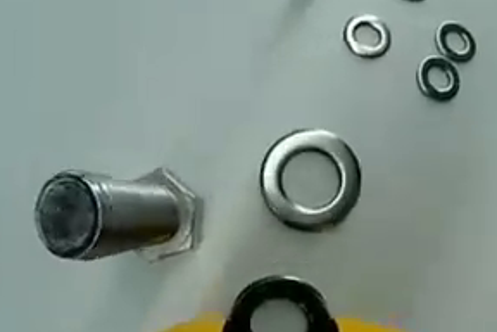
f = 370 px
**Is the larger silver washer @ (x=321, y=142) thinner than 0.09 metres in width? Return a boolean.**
true

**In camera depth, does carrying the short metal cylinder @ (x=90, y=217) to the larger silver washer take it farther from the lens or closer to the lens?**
farther

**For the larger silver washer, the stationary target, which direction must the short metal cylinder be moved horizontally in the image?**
right

